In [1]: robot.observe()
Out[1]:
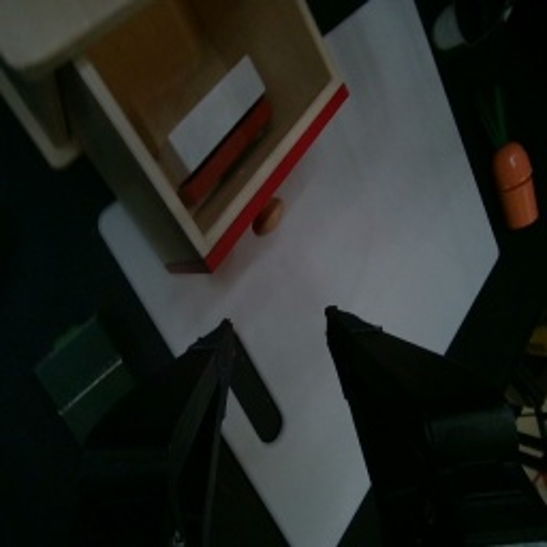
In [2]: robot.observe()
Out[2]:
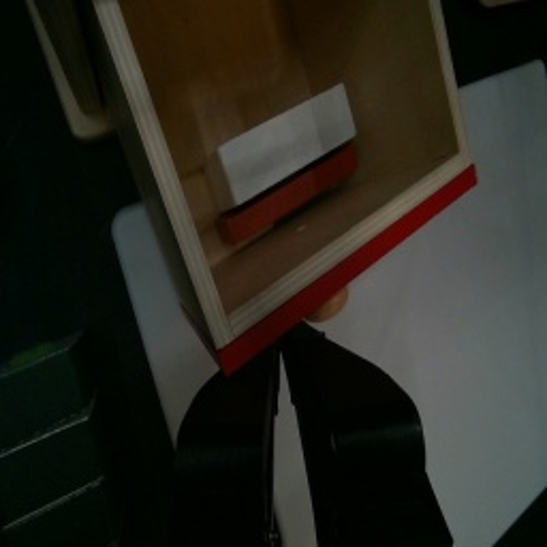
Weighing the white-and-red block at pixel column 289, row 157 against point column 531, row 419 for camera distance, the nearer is the white-and-red block at pixel column 289, row 157.
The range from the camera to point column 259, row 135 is 15.4 centimetres.
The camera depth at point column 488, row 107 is 26.4 centimetres.
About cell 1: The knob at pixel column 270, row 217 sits 21.3 centimetres from the camera.
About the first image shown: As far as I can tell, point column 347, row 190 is 30.9 centimetres from the camera.
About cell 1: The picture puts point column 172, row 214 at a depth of 15.2 centimetres.
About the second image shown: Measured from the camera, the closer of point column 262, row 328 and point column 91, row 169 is point column 262, row 328.
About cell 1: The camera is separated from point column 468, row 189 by 39.1 centimetres.
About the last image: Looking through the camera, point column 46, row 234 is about 15.6 centimetres away.
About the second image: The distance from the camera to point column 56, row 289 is 15.8 centimetres.
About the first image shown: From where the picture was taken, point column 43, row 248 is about 19.6 centimetres away.
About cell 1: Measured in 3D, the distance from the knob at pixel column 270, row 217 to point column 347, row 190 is 12.3 centimetres.
